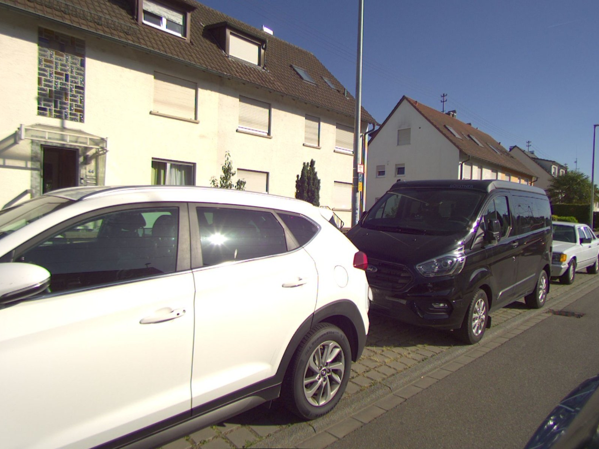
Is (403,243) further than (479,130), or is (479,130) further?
(479,130)

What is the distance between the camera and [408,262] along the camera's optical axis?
14.6ft

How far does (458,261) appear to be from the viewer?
4.46 metres

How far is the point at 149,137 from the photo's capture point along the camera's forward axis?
11.4 meters

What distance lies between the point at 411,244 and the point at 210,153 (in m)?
9.84

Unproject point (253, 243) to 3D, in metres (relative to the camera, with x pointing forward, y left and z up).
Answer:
(2.60, 0.33, -0.13)

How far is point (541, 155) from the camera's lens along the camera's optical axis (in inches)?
1977

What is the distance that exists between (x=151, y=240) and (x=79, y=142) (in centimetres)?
881

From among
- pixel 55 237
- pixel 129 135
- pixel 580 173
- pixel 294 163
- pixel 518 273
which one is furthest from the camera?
pixel 580 173

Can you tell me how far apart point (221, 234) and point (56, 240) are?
0.94 metres

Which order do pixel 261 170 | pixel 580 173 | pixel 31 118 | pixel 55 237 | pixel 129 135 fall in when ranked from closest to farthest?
pixel 55 237 < pixel 31 118 < pixel 129 135 < pixel 261 170 < pixel 580 173

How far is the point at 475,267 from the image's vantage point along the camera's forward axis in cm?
462

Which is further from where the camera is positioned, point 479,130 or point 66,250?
point 479,130

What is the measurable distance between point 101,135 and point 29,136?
1844mm

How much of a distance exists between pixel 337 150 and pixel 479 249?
44.4ft

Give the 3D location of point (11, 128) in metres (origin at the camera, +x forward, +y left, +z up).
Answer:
(8.85, 7.29, 2.34)

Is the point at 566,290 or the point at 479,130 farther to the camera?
the point at 479,130

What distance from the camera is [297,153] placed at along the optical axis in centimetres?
1591

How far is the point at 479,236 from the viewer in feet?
15.5

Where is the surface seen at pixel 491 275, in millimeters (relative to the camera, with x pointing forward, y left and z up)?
(4936, -2431, -628)

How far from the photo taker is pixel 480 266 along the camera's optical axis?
180 inches

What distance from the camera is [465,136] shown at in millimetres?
30546

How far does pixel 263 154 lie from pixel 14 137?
8.14m
